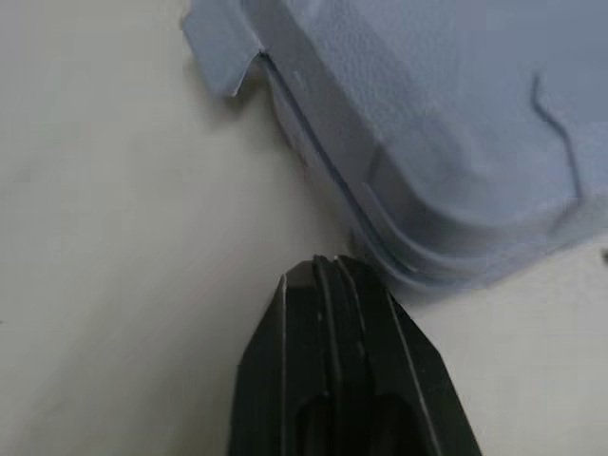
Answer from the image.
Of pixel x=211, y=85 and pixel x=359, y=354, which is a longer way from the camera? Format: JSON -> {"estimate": "pixel x=211, y=85"}
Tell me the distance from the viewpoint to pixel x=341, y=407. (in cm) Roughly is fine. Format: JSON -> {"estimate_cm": 6}
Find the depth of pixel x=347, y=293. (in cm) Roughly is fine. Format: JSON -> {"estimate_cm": 7}
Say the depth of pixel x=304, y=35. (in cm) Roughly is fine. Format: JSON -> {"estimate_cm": 7}
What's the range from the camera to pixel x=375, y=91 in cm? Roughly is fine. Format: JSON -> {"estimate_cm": 6}
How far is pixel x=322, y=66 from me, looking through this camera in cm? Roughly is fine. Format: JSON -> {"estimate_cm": 7}
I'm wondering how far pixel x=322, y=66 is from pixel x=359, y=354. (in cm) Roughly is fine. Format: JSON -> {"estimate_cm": 5}
